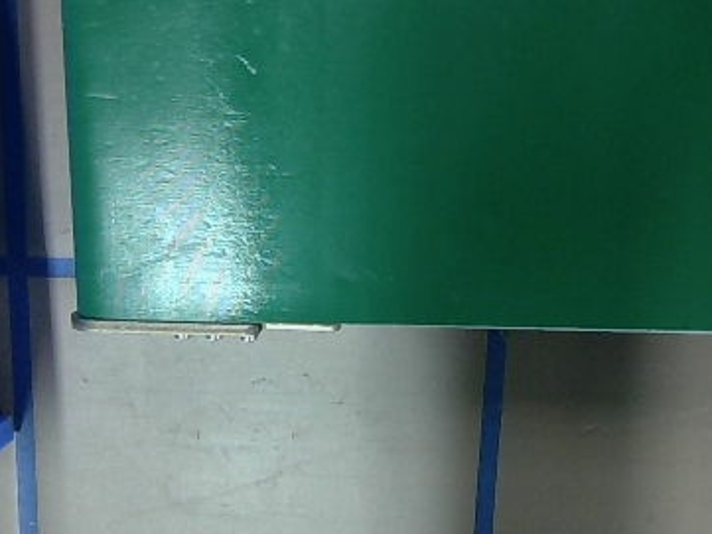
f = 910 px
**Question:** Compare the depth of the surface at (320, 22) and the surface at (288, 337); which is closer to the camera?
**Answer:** the surface at (320, 22)

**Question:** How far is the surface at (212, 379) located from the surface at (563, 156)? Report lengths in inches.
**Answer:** ~8.4 in

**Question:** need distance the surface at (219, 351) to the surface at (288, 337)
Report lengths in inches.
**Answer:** ~1.4 in

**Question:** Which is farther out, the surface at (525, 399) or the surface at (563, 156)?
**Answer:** the surface at (525, 399)

